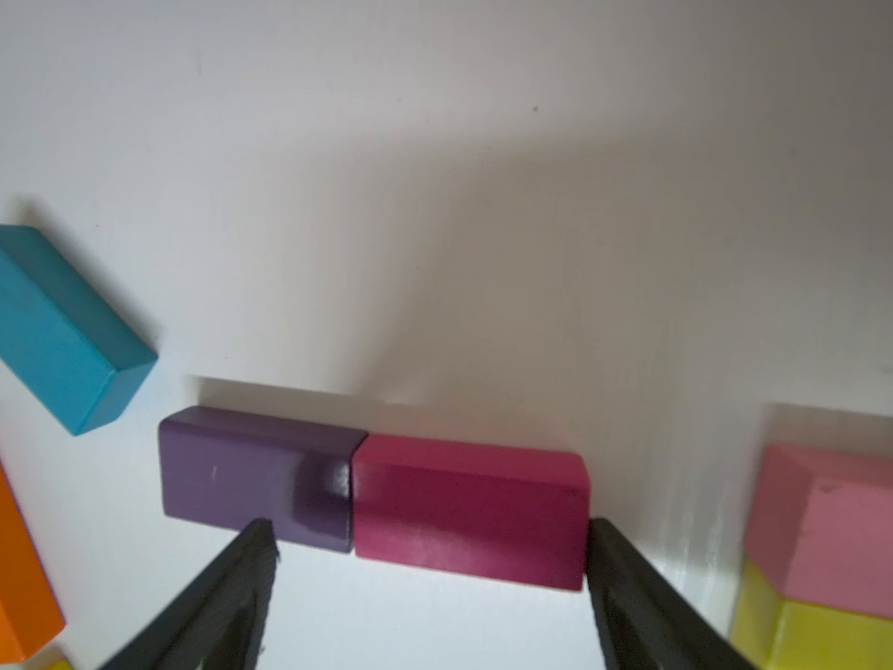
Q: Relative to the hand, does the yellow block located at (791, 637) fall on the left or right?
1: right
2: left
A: 1
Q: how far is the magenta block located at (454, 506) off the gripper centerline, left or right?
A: Right: 0.3 inches
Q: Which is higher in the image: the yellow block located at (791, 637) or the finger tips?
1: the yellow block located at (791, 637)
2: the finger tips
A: 2
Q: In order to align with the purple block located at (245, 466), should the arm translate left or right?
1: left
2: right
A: 1
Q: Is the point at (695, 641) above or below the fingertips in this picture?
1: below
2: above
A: 1
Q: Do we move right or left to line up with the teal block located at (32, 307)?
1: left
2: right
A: 1
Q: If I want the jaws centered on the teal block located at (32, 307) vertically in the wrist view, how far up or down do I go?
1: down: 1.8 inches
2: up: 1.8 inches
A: 2
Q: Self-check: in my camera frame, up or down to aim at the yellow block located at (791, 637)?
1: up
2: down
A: 2
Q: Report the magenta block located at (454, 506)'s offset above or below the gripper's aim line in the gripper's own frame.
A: Up: 0.4 inches
